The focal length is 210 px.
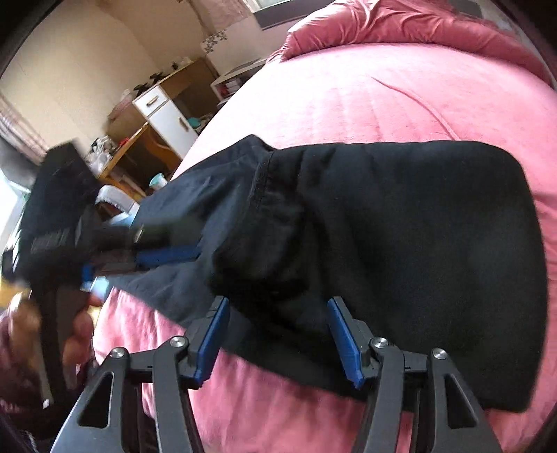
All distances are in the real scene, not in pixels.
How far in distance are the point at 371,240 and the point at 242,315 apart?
4.37 inches

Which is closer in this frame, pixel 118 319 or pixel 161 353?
pixel 161 353

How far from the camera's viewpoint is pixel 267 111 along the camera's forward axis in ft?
1.25

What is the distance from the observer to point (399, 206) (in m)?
0.14

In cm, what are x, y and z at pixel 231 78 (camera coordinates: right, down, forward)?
(-34.2, -130.6, 132.4)

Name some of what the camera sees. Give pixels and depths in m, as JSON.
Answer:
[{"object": "wooden cabinet", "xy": [163, 115], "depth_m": 1.165}, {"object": "pants", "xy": [400, 227], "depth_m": 0.133}]

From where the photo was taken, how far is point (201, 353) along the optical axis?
0.07 metres

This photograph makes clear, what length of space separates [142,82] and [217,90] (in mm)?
845

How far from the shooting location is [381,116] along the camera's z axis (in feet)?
0.76

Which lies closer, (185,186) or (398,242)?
(398,242)

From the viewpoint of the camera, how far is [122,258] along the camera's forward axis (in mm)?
124

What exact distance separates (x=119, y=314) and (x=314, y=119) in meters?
0.44

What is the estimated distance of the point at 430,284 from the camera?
0.366 feet

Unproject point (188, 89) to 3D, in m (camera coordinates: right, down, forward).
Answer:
(-0.847, -1.512, 1.603)

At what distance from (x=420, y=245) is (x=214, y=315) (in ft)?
0.45

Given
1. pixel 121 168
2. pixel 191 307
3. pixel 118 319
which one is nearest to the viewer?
pixel 191 307

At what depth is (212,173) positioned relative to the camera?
285 mm

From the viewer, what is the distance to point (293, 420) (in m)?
0.12
